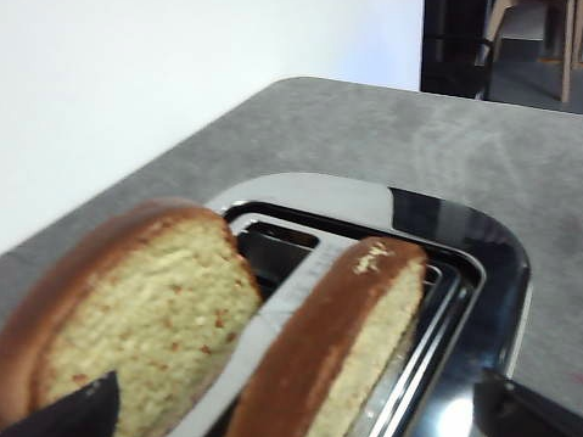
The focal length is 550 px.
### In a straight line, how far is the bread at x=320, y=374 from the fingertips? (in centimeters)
Close to 0.6 centimeters.

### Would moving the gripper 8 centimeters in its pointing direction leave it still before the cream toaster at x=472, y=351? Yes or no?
no

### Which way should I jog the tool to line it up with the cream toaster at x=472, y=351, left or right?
Right, I think.

